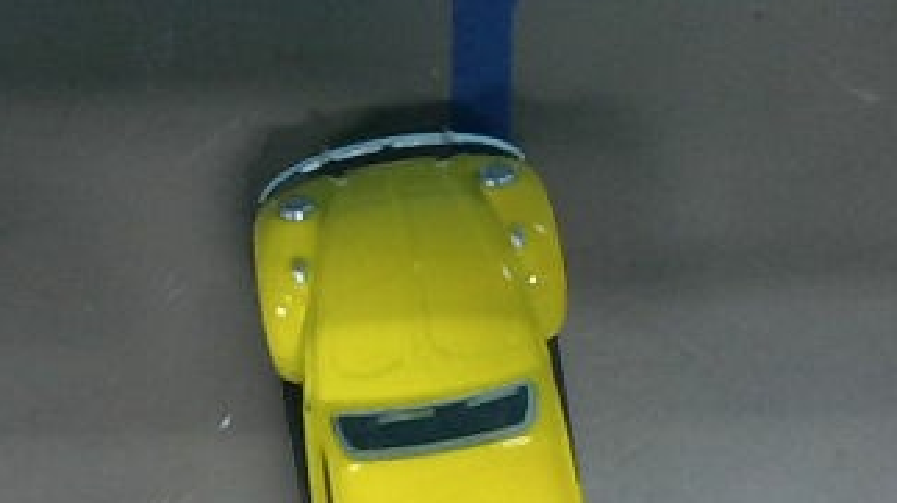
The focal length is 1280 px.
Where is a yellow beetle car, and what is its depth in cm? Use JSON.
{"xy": [404, 248], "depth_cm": 19.5}
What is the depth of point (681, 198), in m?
0.224
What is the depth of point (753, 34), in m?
0.220
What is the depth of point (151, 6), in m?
0.212
